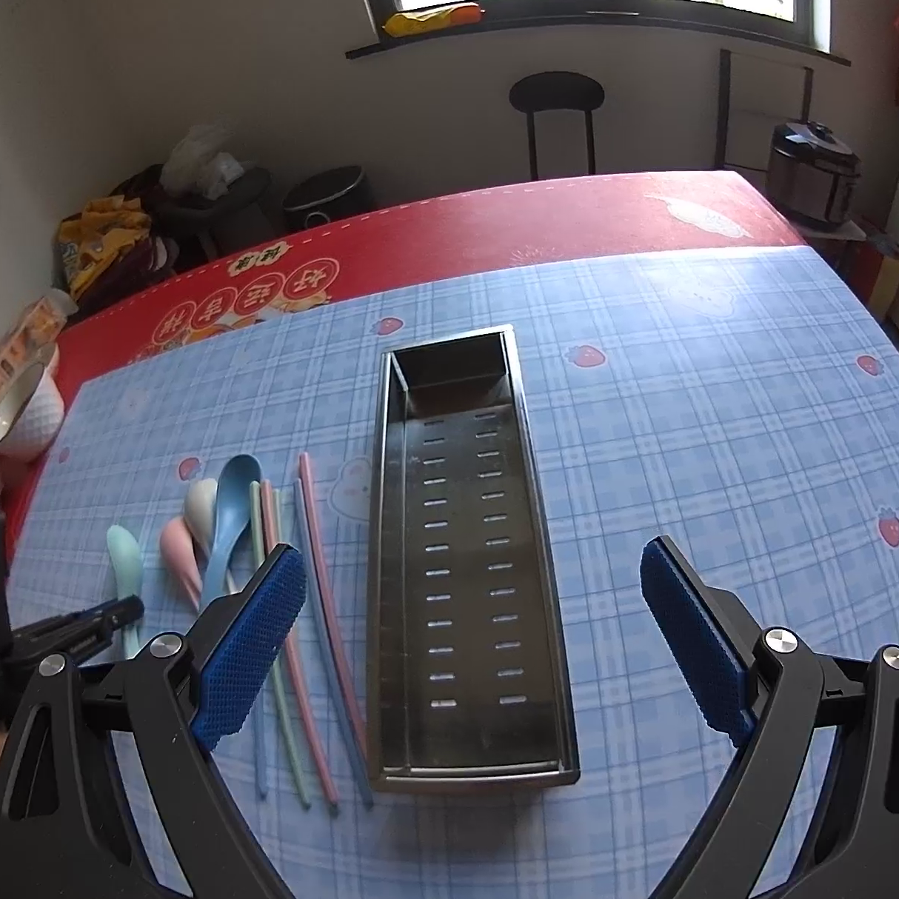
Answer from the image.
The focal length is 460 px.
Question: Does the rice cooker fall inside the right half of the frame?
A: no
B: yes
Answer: B: yes

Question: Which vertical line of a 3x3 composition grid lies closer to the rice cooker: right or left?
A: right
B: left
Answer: A: right

